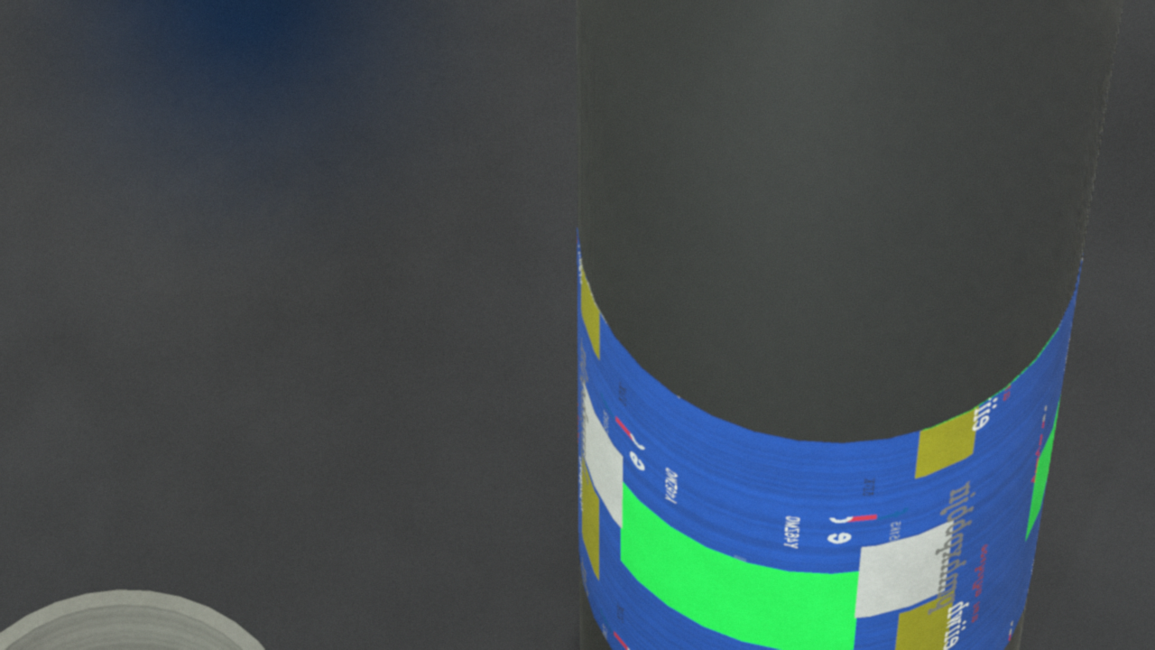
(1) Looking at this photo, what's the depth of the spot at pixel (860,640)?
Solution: 880 mm.
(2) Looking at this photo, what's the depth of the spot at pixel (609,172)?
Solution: 789 mm.
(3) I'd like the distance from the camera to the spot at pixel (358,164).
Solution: 1033 mm.
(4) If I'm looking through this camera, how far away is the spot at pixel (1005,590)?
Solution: 901 mm.
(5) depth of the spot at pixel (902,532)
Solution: 848 mm.
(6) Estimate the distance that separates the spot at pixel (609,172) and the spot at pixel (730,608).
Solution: 117 mm.
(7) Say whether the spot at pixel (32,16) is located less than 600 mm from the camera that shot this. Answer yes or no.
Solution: No.
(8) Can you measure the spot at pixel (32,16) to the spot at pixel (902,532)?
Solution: 290 mm.
